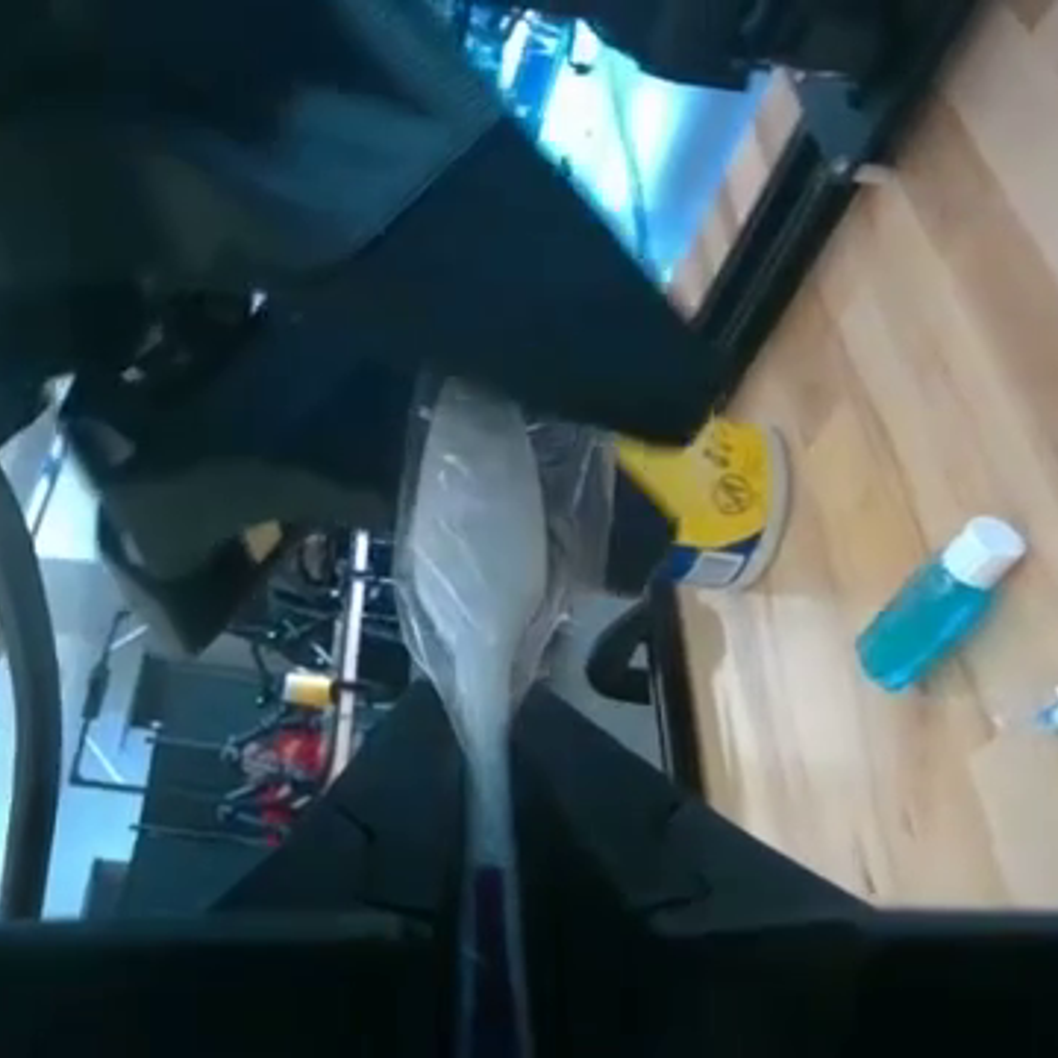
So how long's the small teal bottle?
9.0 cm.
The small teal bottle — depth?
39.6 cm.
